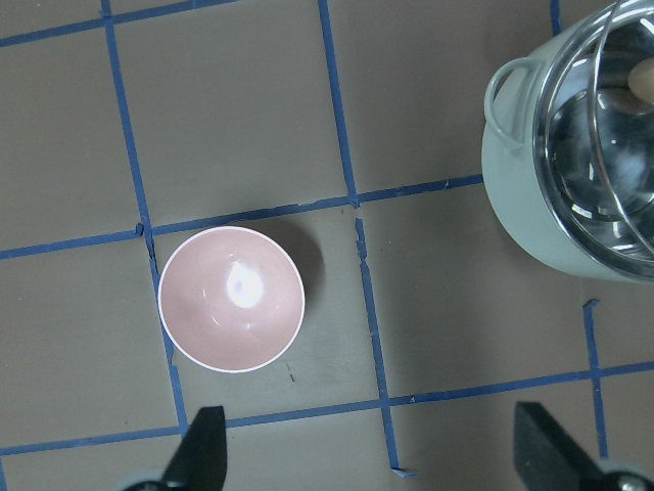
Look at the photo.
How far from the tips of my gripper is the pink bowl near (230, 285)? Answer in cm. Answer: 39.7
